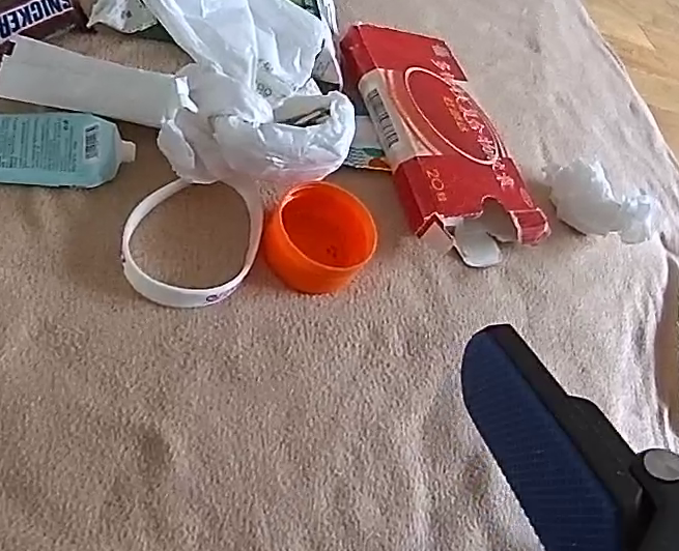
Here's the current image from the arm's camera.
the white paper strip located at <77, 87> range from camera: 0.246 m.
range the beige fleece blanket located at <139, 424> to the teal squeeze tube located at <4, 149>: 0.123 m.
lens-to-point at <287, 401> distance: 0.243 m.
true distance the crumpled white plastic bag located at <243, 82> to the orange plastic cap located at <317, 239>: 0.074 m.
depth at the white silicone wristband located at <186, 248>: 0.252 m.
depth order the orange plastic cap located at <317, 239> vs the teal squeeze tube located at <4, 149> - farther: The orange plastic cap.
